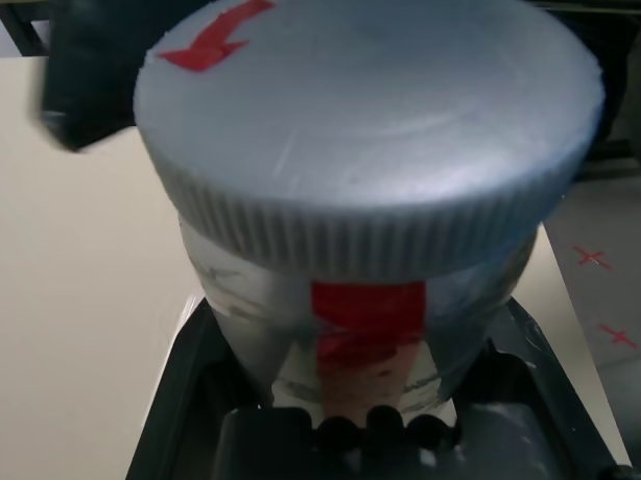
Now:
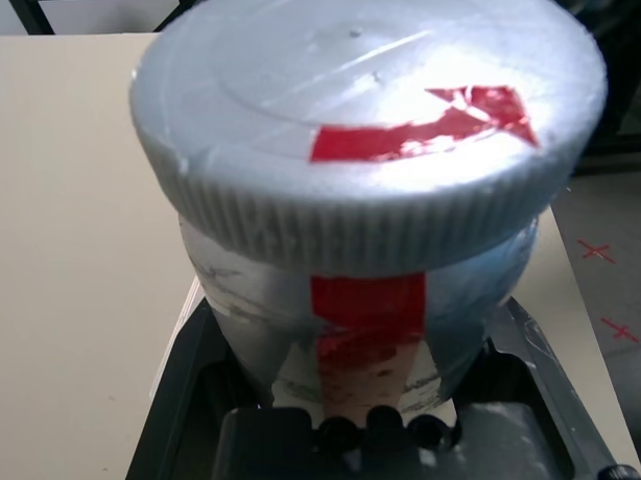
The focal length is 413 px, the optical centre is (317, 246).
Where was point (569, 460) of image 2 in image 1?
on the gripper
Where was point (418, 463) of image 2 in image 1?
on the gripper
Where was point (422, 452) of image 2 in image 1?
on the gripper
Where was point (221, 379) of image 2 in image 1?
on the gripper
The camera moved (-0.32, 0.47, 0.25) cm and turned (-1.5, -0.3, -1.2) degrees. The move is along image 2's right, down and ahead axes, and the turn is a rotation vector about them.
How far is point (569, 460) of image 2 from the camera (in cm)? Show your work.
In image 1: it moves with the camera, so can't triangulate
Depth ~ 6.2 cm
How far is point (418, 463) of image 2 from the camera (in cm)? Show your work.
In image 1: it moves with the camera, so can't triangulate
Depth ~ 5.7 cm
